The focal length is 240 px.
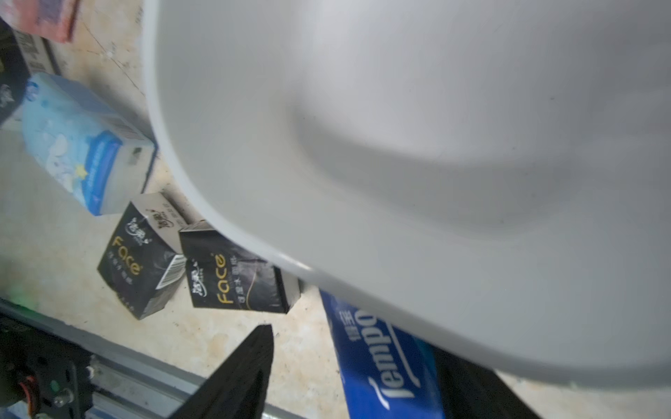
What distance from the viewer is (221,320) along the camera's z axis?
0.16m

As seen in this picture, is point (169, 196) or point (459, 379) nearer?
point (459, 379)

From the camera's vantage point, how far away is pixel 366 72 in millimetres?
115

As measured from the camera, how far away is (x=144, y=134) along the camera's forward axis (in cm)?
16.0

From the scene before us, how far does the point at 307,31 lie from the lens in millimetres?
120

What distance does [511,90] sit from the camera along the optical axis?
3.92 inches

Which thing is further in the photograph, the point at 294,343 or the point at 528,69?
the point at 294,343

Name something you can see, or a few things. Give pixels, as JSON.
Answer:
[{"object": "dark blue packet", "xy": [388, 362]}]

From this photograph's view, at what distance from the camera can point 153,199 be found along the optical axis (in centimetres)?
14.7

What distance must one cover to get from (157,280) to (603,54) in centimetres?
23.6

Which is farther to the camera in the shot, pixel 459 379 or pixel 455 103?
pixel 455 103

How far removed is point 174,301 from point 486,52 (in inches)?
9.27

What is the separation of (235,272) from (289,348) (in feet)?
0.21

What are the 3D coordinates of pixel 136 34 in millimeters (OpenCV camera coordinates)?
(-134, -103, 151)

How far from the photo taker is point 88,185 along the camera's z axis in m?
0.14

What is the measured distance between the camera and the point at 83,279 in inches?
7.92

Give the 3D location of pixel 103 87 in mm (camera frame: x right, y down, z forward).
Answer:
(-168, -77, 165)

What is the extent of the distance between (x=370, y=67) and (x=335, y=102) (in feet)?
0.07
